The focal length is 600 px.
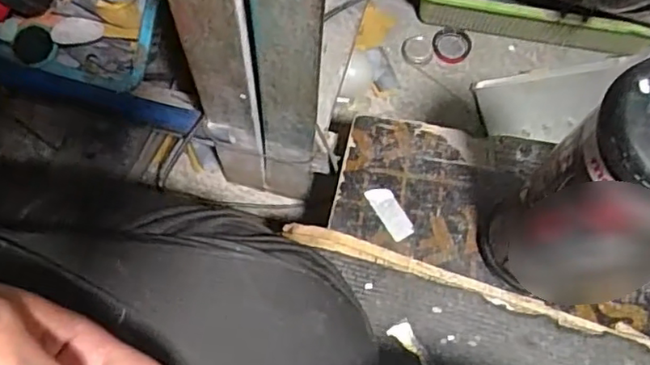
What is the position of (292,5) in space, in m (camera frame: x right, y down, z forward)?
(-0.019, -0.100, 0.339)

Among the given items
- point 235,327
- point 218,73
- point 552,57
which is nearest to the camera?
point 235,327

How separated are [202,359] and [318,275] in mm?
99

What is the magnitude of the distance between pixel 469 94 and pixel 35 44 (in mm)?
486

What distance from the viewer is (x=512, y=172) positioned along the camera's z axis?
0.512m

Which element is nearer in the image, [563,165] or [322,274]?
[563,165]

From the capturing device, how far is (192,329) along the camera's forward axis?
31.2 centimetres

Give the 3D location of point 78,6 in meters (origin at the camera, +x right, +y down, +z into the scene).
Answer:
(-0.250, -0.179, 0.607)

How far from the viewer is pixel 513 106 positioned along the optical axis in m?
0.741

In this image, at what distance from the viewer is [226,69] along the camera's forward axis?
43.6 cm

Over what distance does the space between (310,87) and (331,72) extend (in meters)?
0.199

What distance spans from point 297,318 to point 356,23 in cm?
39.1

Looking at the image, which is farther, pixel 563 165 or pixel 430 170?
pixel 430 170

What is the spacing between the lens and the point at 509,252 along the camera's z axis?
0.445 meters

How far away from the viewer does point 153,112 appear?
547 millimetres

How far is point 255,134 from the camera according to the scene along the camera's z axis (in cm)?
53.1

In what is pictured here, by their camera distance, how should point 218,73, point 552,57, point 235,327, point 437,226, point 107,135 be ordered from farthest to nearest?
point 552,57
point 107,135
point 437,226
point 218,73
point 235,327

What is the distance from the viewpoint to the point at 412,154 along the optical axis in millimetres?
519

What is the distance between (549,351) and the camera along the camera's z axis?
450 mm

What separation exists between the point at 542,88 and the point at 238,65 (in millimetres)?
445

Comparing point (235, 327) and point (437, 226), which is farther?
point (437, 226)

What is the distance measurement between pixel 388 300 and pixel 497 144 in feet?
0.573

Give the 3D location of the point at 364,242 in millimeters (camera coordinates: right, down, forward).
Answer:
(32, 49, 484)
